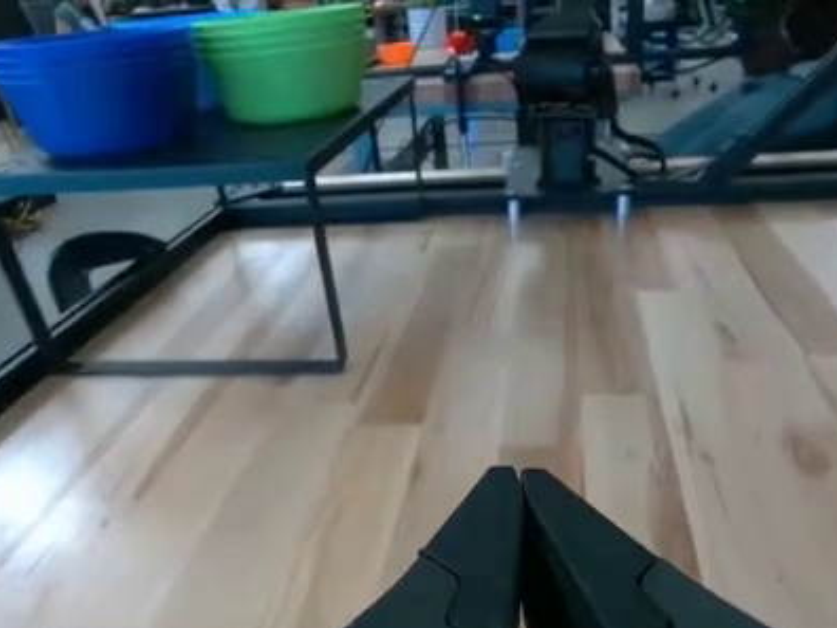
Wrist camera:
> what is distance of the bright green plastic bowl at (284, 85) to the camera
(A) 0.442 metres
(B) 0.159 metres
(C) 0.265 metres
(A)
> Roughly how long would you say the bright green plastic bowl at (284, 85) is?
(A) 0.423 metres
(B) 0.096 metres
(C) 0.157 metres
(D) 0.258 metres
(B)
